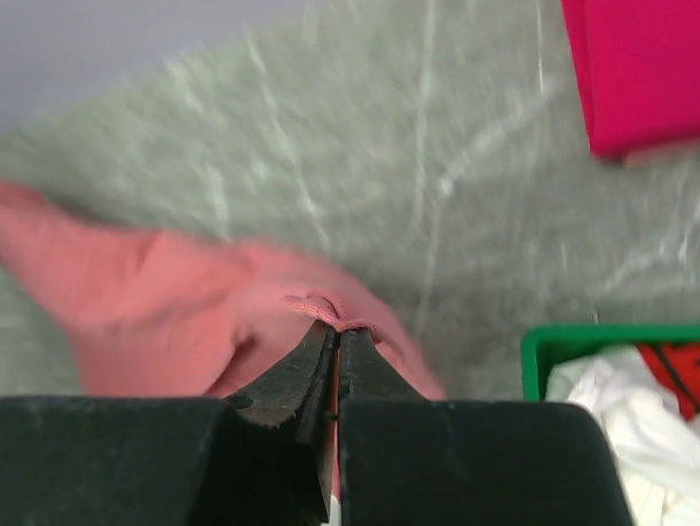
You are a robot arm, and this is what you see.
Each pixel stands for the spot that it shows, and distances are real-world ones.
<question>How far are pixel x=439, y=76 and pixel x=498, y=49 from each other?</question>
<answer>Approximately 6.4 cm</answer>
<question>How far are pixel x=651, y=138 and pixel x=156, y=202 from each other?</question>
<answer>Approximately 54.4 cm</answer>
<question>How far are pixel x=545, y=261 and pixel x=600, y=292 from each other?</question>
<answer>Approximately 5.4 cm</answer>
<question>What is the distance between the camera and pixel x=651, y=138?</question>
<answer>Approximately 36.5 cm</answer>
